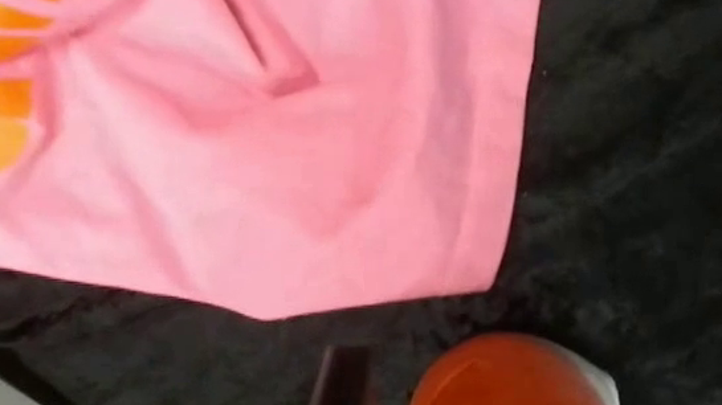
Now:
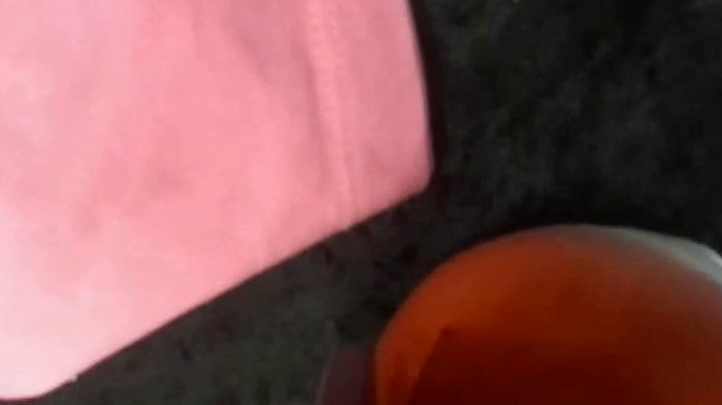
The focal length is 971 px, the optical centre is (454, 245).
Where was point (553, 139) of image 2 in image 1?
[555, 291]
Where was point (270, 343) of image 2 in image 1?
[374, 336]
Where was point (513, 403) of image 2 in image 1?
out of view
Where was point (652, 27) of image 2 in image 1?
[622, 258]
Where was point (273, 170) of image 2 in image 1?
[424, 261]
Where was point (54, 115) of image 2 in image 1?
[344, 206]
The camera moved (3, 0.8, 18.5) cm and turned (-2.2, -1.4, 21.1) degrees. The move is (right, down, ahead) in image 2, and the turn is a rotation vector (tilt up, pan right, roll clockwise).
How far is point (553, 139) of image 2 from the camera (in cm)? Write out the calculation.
In image 1: (555, 291)
Lens distortion: small
Corrected for the turn = (555, 291) rotated by (2.2, 1.4, -21.1) degrees = (582, 211)
Disparity in y = 211 - 139 = 72 px
Pixels from centre = 211 - 245 = -34 px
Depth = (focal length * move down - pixels from centre * move ahead) / disparity = (971 * 0.8 - (-34) * 18.5) / 72 = (776.8 - (-629)) / 72 = 1405.8 / 72 = 19.5 cm
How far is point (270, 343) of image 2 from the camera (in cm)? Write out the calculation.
In image 1: (374, 336)
Lens distortion: small
Corrected for the turn = (374, 336) rotated by (2.2, 1.4, -21.1) degrees = (429, 317)
Disparity in x = 429 - 270 = 159 px
Pixels from centre = 429 - 454 = -25 px
Depth = (focal length * move right - pixels from centre * move ahead) / disparity = (971 * 3 - (-25) * 18.5) / 159 = (2913 - (-462.5)) / 159 = 3375.5 / 159 = 21.2 cm
